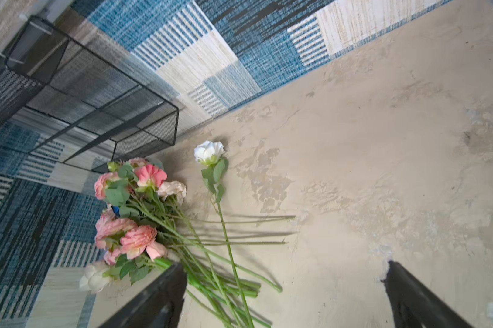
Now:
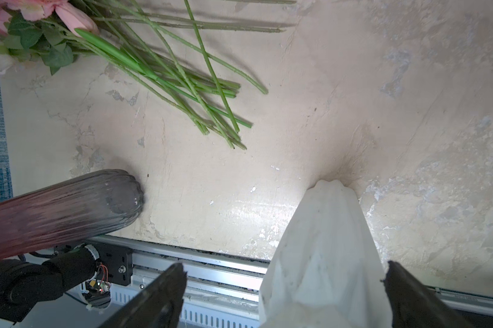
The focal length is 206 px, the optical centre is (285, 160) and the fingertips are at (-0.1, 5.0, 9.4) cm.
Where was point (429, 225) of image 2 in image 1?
out of view
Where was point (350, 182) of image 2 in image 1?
out of view
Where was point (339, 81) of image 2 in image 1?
[339, 276]
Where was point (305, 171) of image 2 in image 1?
out of view
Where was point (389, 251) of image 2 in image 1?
out of view
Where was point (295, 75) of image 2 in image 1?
[302, 273]
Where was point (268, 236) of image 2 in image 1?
out of view
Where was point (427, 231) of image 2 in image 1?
out of view
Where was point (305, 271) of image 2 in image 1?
out of view
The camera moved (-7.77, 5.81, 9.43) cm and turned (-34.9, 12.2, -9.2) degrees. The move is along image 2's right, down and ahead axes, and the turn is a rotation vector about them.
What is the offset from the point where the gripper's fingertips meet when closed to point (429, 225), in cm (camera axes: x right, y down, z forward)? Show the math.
In image 1: out of view, so can't triangulate
Estimated depth ≈ 27.5 cm
Right of the camera ≈ 19.2 cm
Down from the camera ≈ 8.2 cm
Offset = (right, down, depth) − fingertips = (19.2, 8.2, 27.5) − (-0.1, 5.0, 9.4) = (19.3, 3.2, 18.1) cm
Between the fingers? no
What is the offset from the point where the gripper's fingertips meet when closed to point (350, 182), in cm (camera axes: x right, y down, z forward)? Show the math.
In image 1: out of view, so can't triangulate
Estimated depth ≈ 29.3 cm
Right of the camera ≈ 9.1 cm
Down from the camera ≈ 2.9 cm
Offset = (right, down, depth) − fingertips = (9.1, 2.9, 29.3) − (-0.1, 5.0, 9.4) = (9.2, -2.1, 19.9) cm
Between the fingers? no
